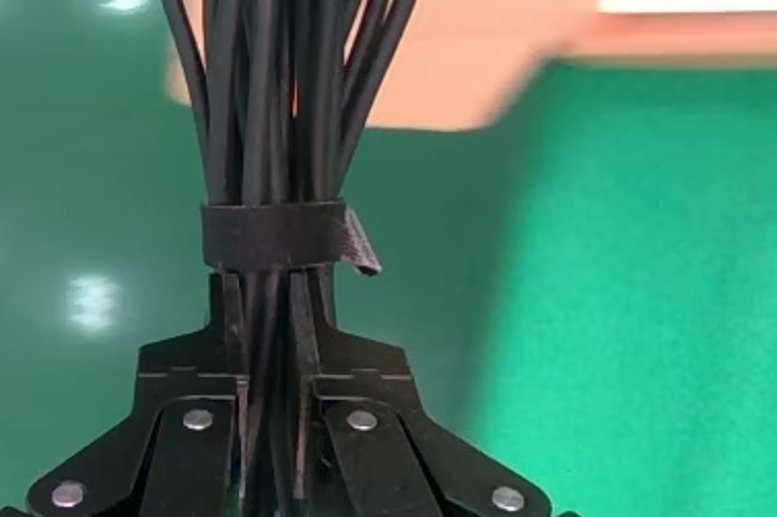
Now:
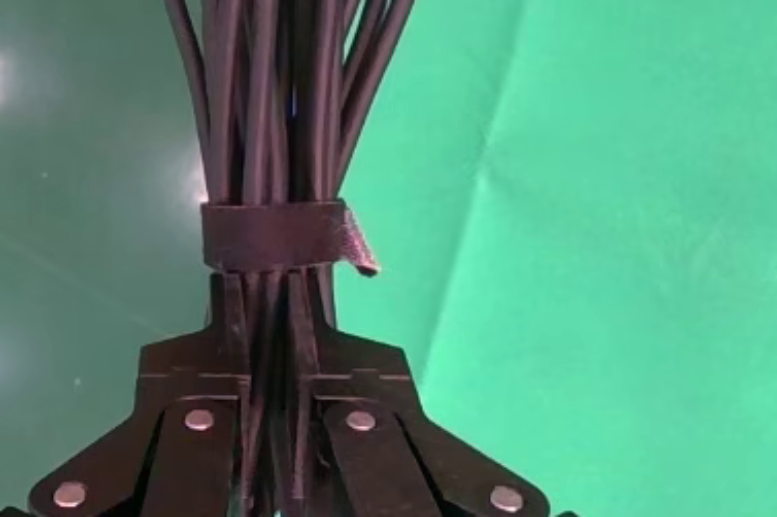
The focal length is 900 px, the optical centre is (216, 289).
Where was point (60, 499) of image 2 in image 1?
on the gripper
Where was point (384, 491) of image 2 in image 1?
on the gripper
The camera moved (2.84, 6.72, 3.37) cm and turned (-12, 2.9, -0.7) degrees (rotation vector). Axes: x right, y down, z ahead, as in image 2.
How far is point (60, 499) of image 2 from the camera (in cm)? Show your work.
Match in image 1: it moves with the camera, so can't triangulate
Estimated depth: about 11.0 cm
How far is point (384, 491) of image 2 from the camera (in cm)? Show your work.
Match in image 1: it moves with the camera, so can't triangulate
Estimated depth: about 10.9 cm
